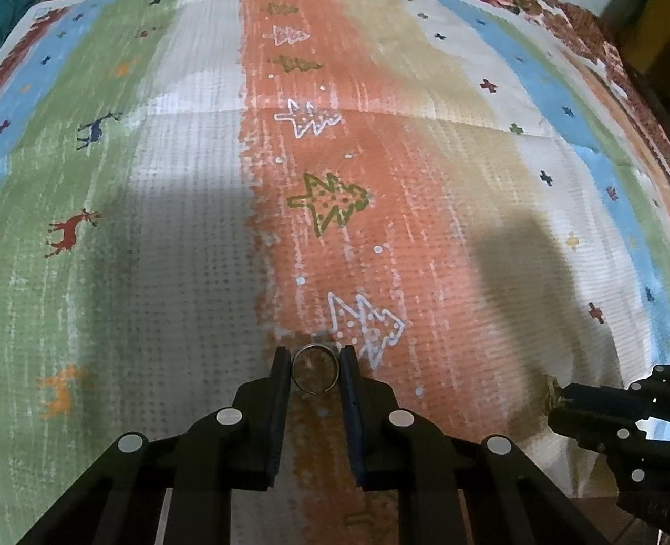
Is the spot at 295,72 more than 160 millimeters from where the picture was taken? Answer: Yes
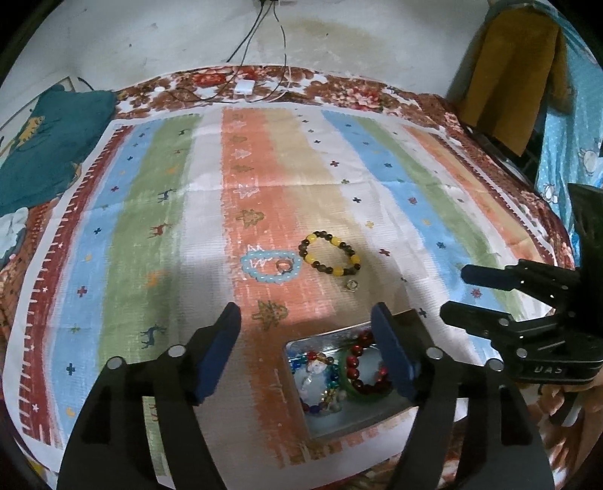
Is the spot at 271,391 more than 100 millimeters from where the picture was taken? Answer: Yes
